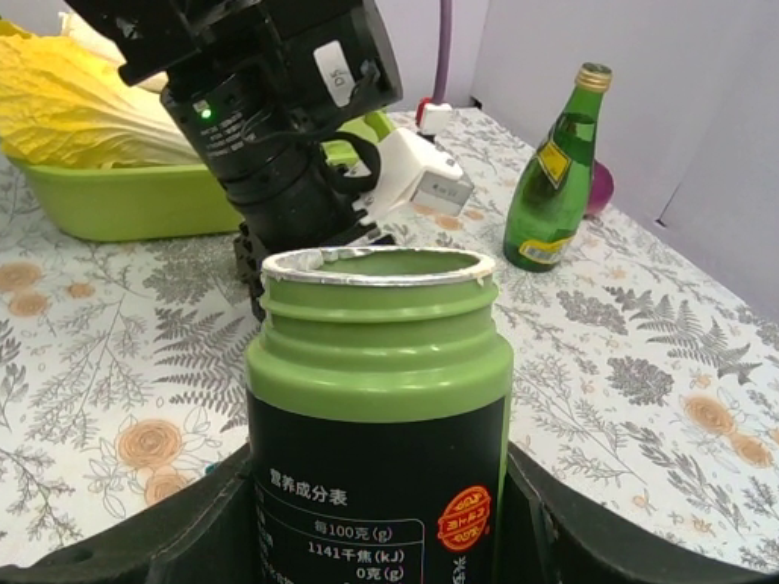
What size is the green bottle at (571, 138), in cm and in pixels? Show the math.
Physical size: about 18.4 cm
Edges: (528, 268), (596, 64)
Size in the image = sqrt((596 - 528)^2 + (268 - 64)^2) = 215 px
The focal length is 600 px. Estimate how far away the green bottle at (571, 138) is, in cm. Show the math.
Distance from the camera = focal length * physical size / size in the image = 600 * 18.4 / 215 = 51.3 cm
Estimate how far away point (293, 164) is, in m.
0.328
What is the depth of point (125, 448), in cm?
37.6
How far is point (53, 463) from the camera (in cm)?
36.1
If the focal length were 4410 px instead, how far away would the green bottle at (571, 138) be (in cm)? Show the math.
Distance from the camera = focal length * physical size / size in the image = 4410 * 18.4 / 215 = 377.4 cm
